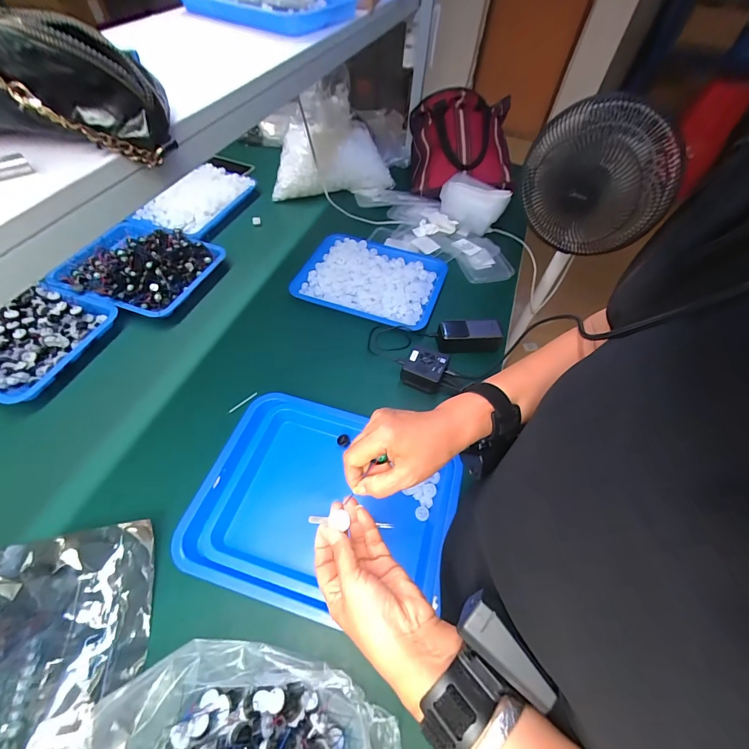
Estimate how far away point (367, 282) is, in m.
0.827
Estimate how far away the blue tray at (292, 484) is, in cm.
56.1
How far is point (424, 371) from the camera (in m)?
0.676
